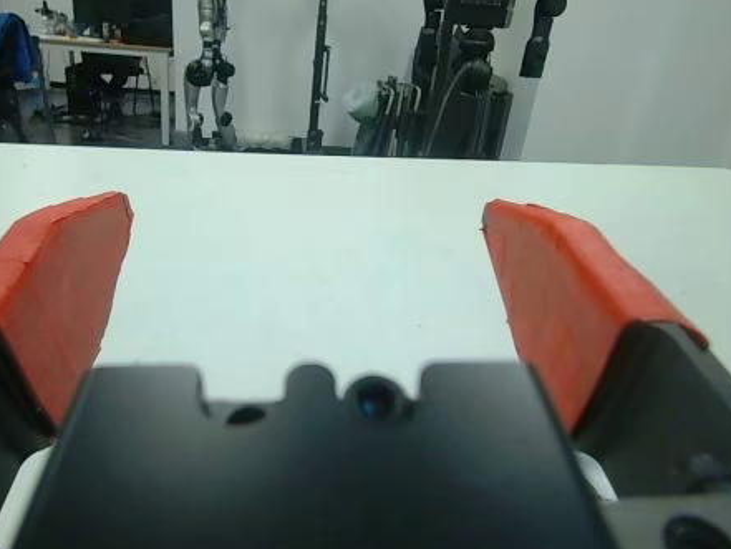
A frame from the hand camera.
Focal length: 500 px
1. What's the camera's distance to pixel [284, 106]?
287.1 centimeters
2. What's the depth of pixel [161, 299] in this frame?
29.6 centimeters
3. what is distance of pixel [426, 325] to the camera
31.2 centimeters
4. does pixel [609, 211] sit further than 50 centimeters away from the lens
yes
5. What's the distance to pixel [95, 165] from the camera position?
54.5 centimeters
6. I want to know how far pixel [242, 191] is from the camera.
52.4 centimeters
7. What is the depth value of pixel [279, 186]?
55.5 centimeters
